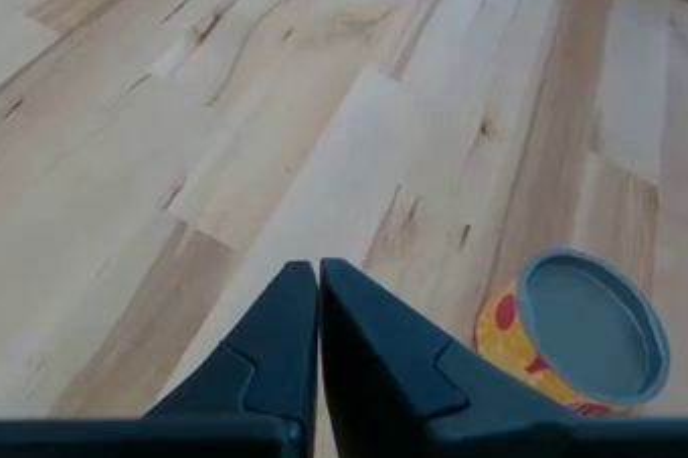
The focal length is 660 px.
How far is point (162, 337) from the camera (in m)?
0.238
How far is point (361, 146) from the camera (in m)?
0.324
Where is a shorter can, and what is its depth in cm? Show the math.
Pixel: (569, 333)
Opposite edges: (505, 287), (665, 382)
Size in pixels = sqrt((665 - 505)**2 + (382 - 287)**2) = 186 px
Actual size ~ 6.7 cm
Depth = focal length * actual size / size in pixels = 660 * 6.7 / 186 = 23.8 cm
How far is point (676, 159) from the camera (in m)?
0.385
